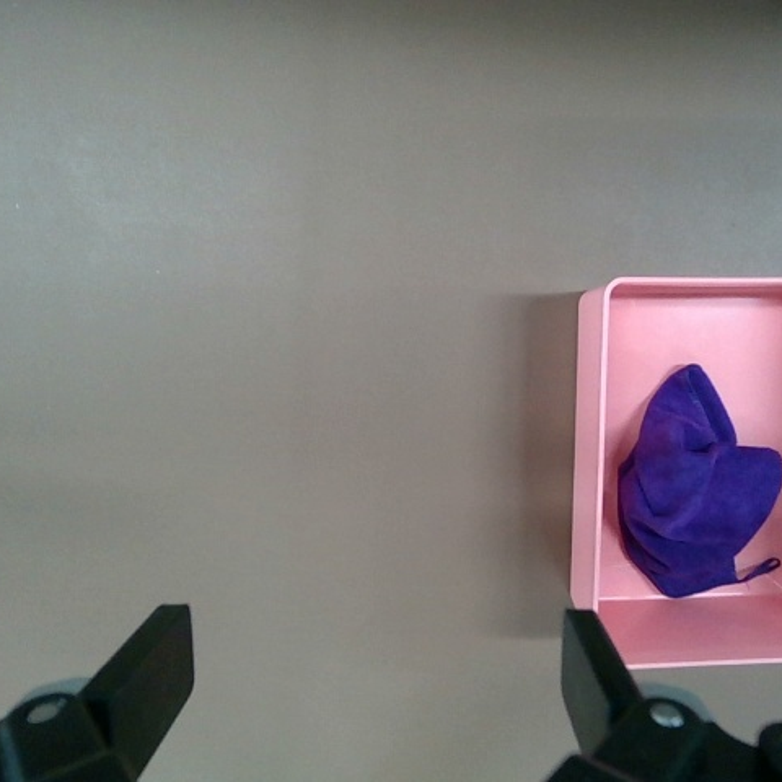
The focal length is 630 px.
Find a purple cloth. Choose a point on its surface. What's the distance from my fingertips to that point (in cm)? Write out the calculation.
Where the fingertips would meet: pixel (384, 623), depth ≈ 16.4 cm
Purple cloth: pixel (699, 492), depth ≈ 54.3 cm
Forward = object depth - fingertip depth = 54.3 - 16.4 = 37.9 cm
Right of the fingertips ≈ 24.8 cm
Down from the fingertips ≈ 2.6 cm
Distance = √(forward² + right² + down²) = √(37.9² + 24.8² + 2.6²) = 45.4 cm
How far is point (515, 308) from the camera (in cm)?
57.3
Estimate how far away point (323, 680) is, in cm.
62.1
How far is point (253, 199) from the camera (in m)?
0.546
